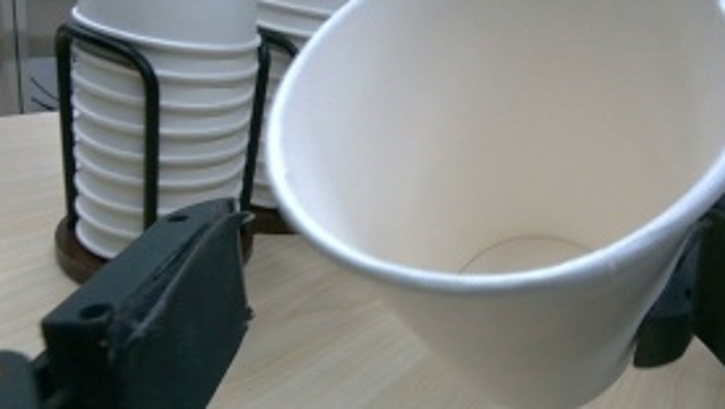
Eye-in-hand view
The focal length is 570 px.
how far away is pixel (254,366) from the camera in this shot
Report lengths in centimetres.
27.5 cm
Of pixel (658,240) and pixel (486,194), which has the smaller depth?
pixel (658,240)
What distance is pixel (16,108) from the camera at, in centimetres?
159.1 cm
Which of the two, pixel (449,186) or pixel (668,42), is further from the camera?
pixel (449,186)
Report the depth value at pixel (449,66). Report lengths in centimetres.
14.1 cm
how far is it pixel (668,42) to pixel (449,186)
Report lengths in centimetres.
6.6 cm
